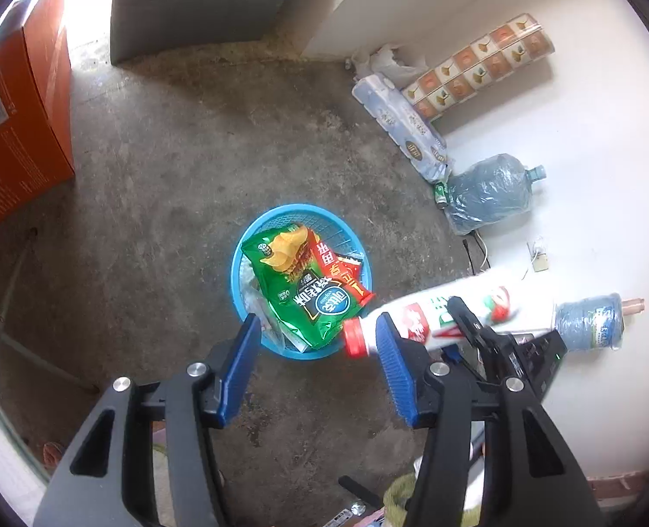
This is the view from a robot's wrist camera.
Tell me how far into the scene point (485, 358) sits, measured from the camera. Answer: 197 millimeters.
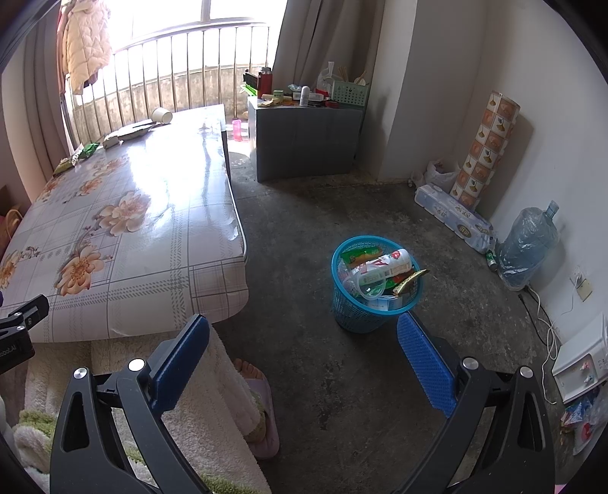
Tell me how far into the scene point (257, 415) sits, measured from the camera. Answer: 390 millimeters.
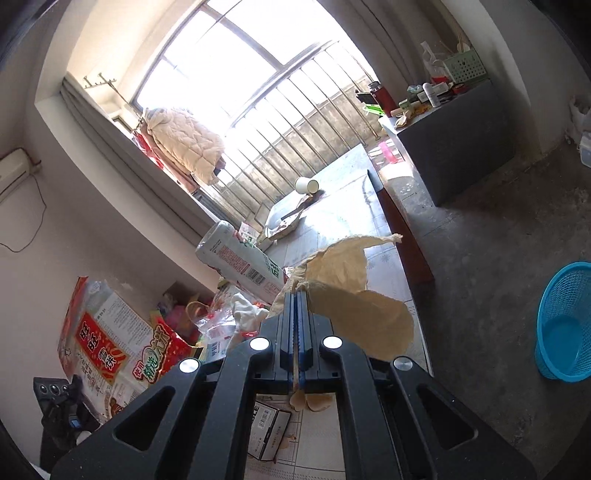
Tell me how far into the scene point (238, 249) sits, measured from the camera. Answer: 295 millimeters.
